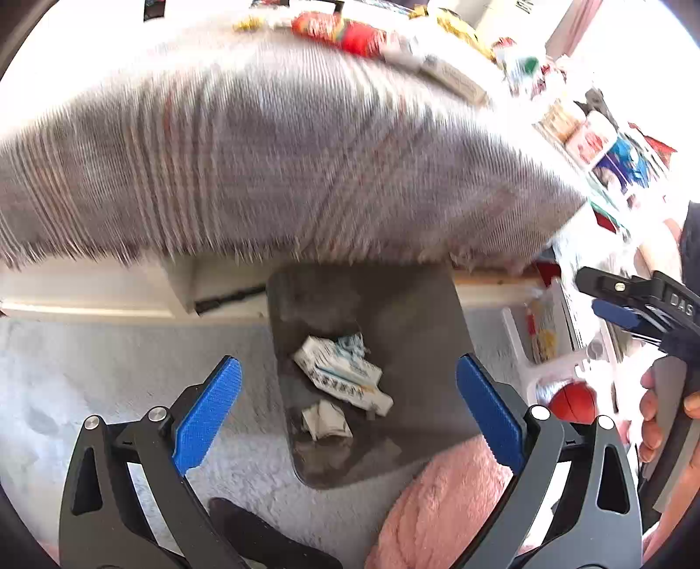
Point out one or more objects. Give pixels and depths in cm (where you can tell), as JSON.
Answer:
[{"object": "crumpled paper wad", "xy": [326, 420], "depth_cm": 34.9}, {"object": "bin", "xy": [411, 333], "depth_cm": 33.8}, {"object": "white crushed carton", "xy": [346, 377], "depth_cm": 38.5}, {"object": "grey striped cloth", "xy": [271, 153], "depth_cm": 13.0}, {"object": "red ball", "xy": [573, 402]}, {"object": "pink fuzzy slipper", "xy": [438, 504], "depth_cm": 26.3}]

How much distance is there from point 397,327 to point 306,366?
139 mm

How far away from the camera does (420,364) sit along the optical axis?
32.5 centimetres

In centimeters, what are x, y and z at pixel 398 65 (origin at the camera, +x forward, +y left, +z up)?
(17.0, -4.0, 18.2)

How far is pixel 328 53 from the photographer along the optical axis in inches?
5.84

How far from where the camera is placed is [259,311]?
39.3 cm

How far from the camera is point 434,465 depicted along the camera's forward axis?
0.325m

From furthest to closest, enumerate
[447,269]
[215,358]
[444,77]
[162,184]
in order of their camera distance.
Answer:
[215,358]
[447,269]
[444,77]
[162,184]

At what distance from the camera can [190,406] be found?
0.212 ft

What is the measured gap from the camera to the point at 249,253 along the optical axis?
0.686 ft

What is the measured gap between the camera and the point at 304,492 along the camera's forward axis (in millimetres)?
313

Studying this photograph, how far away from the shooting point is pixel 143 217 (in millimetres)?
139

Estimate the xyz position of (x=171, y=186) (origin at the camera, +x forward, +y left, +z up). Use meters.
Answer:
(0.127, 0.106, 0.057)

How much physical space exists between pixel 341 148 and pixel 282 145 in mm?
32

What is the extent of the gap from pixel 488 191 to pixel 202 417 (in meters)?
0.228

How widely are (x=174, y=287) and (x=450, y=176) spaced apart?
32.5 centimetres

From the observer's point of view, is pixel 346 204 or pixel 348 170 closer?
pixel 348 170

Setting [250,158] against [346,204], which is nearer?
[250,158]
